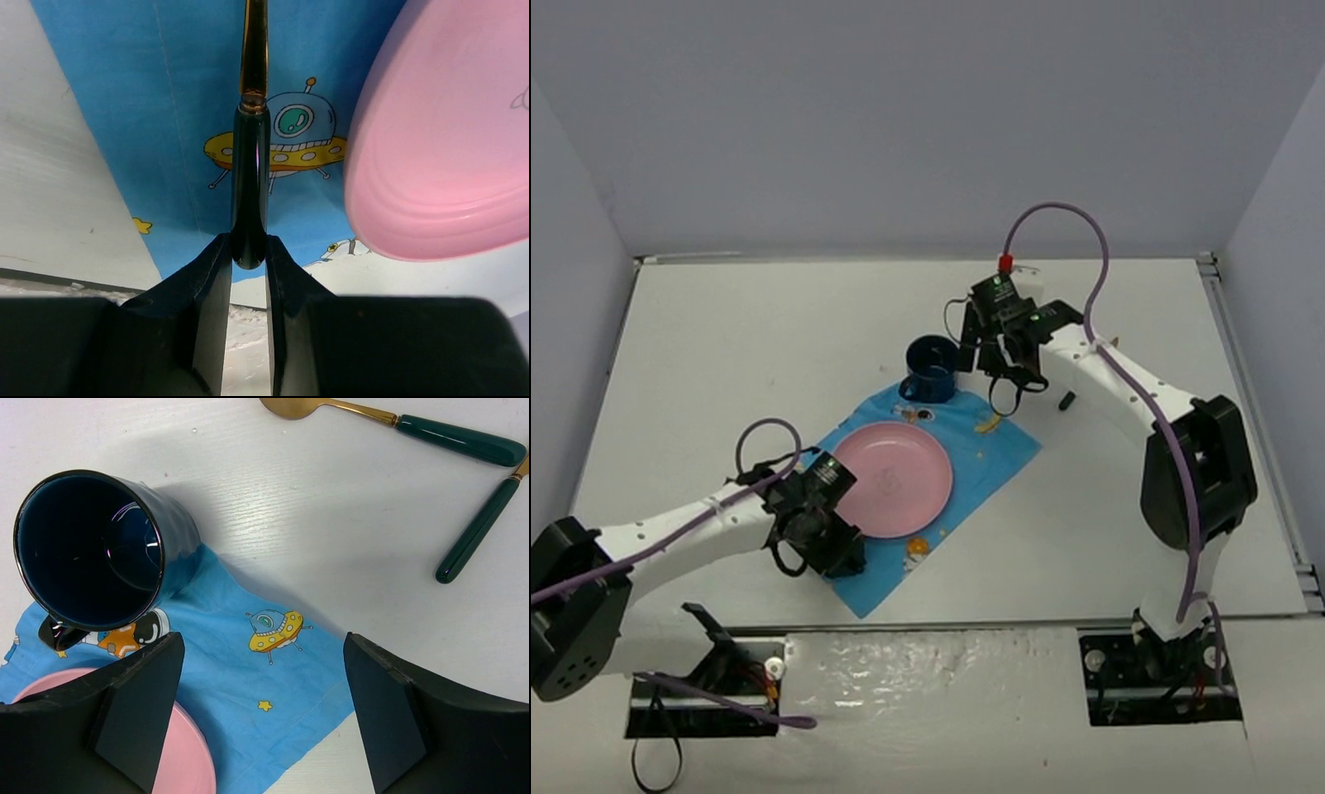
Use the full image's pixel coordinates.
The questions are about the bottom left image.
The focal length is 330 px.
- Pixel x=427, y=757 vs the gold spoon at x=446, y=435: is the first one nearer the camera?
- Yes
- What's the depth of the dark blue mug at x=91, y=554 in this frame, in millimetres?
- 238 mm
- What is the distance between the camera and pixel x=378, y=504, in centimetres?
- 23.8 cm
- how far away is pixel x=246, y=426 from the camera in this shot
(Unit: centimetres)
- 23.6 cm
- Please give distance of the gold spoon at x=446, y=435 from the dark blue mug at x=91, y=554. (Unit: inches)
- 10.3 in
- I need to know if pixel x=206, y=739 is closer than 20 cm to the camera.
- No
